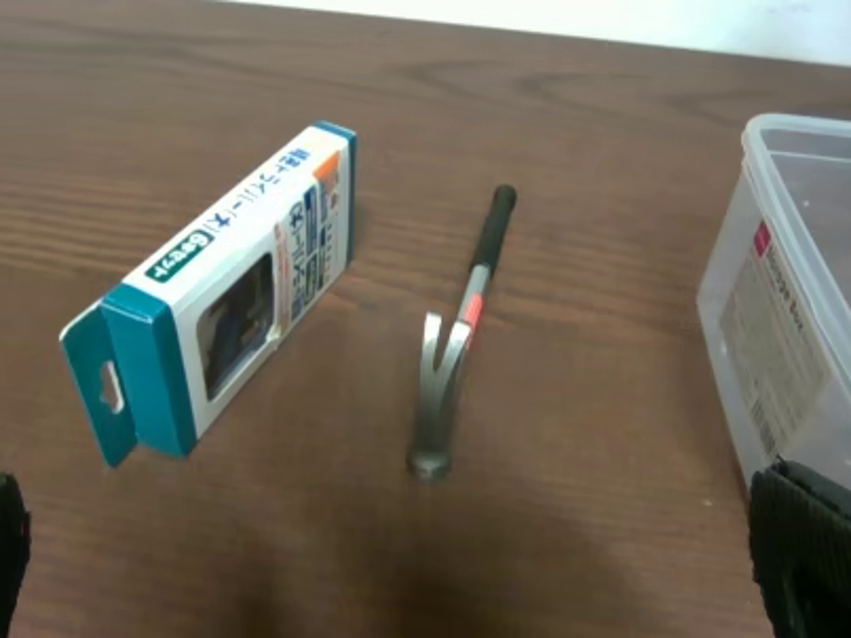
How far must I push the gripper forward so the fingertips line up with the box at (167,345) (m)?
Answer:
The box at (167,345): 0.118 m.
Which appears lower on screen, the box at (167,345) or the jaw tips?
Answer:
In the shot, the jaw tips appear lower than the box at (167,345).
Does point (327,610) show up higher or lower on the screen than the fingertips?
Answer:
In the photo, point (327,610) appears lower than the fingertips.
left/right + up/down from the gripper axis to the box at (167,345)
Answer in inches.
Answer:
The gripper should go 3.1 in left and 2.0 in down.
